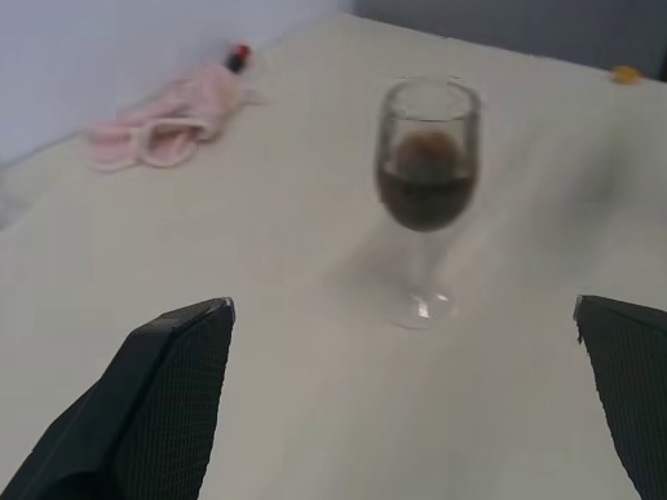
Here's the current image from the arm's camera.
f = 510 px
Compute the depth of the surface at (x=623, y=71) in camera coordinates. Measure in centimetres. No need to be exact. 72 cm
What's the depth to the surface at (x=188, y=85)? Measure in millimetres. 644 mm
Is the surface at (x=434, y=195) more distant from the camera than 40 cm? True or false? False
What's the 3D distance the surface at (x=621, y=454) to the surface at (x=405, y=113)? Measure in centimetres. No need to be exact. 26 cm
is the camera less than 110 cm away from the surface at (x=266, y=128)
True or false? True
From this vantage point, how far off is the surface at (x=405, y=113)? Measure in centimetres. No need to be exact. 32 cm
